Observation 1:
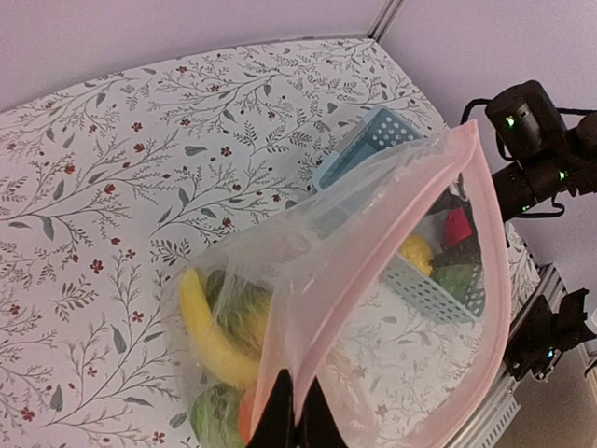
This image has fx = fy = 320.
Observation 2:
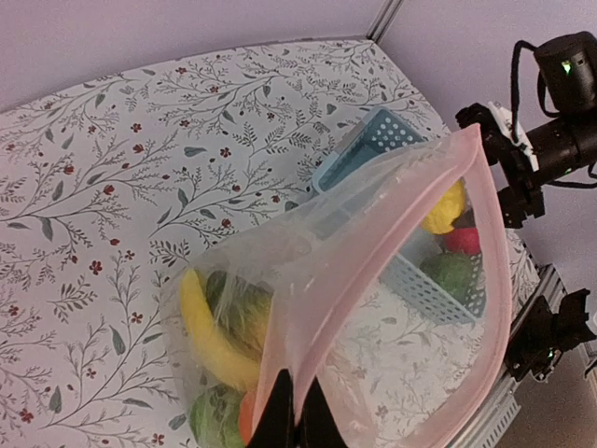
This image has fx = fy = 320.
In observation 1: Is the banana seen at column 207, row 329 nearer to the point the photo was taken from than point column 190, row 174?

yes

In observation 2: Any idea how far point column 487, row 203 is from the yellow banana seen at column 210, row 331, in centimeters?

25.7 centimetres

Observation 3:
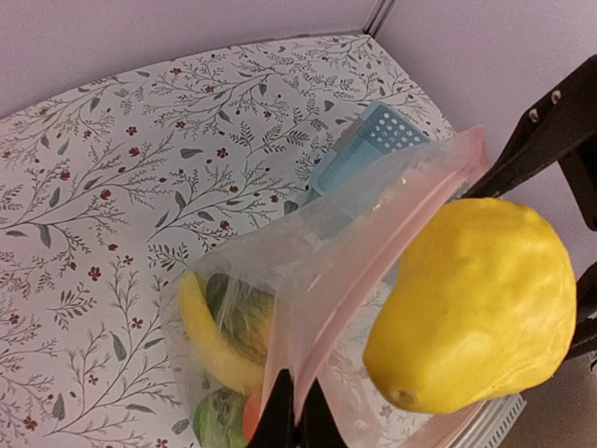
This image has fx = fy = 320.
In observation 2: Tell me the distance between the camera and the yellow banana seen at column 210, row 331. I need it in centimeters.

28.5 centimetres

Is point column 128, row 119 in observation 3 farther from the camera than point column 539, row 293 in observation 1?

no

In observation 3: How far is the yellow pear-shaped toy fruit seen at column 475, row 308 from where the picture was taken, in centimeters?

8.0 centimetres

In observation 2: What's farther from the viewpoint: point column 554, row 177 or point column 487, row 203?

point column 554, row 177

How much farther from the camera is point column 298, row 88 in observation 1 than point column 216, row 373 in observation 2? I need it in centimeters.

26.7 centimetres

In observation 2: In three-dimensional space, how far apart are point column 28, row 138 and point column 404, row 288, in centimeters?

59.6 centimetres

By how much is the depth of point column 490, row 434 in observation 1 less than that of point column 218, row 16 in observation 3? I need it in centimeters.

11.5 centimetres

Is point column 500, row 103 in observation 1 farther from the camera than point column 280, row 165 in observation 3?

no

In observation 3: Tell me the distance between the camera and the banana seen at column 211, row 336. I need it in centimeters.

27.6 centimetres

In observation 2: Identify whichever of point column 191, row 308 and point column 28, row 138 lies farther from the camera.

point column 28, row 138

